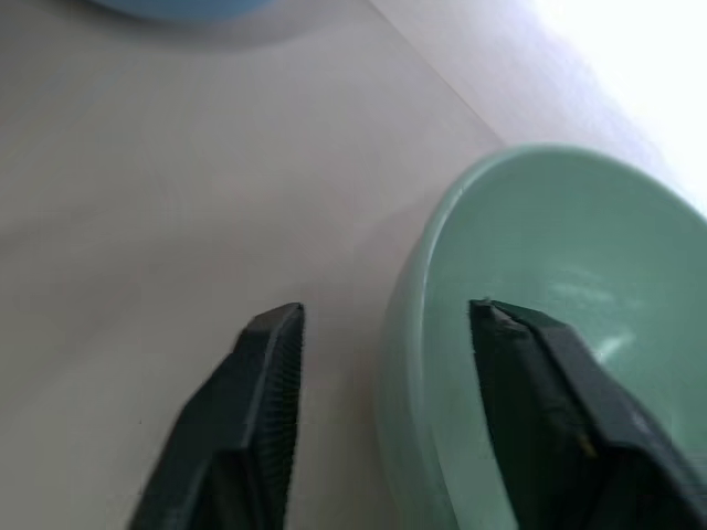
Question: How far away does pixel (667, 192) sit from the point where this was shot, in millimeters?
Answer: I'd say 154 millimeters.

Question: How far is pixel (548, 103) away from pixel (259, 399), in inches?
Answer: It's about 9.8 inches.

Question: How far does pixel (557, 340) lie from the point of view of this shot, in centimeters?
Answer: Somewhere near 7.2 centimeters.

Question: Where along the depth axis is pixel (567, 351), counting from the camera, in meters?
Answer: Around 0.069 meters.

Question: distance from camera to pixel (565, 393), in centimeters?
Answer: Close to 6.3 centimeters.

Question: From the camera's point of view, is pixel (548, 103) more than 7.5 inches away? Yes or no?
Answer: Yes

